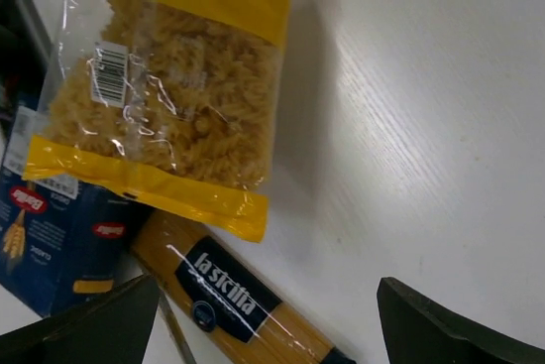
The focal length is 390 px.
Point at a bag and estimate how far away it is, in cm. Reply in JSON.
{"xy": [159, 104], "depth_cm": 25.2}
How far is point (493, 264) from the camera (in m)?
0.295
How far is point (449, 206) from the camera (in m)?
0.309
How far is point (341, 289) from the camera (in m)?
0.343
